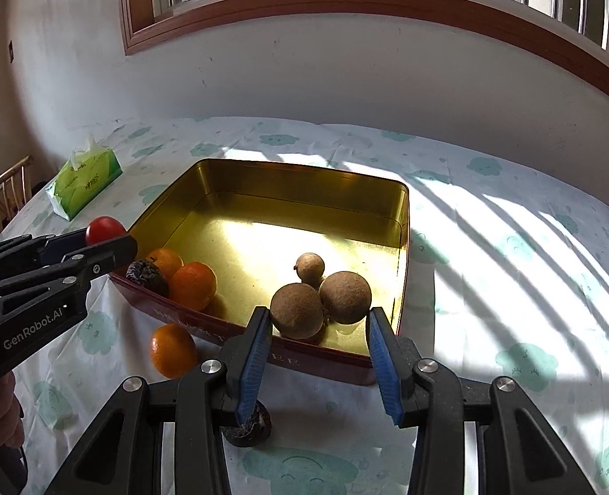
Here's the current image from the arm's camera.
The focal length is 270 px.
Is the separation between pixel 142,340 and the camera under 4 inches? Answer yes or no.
No
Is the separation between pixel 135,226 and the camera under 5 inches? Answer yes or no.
No
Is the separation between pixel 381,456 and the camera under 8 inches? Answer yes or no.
Yes
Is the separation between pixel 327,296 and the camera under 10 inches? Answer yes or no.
Yes
